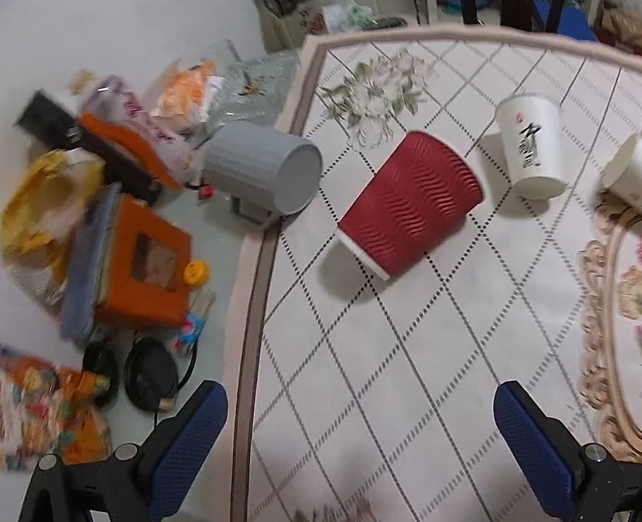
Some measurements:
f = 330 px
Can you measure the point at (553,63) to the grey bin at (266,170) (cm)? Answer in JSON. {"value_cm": 41.4}
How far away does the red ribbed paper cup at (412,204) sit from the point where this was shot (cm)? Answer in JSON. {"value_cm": 22.9}
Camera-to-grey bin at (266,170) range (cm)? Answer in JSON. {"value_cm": 27.7}
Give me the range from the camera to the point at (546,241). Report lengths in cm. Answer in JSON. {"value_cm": 24.5}
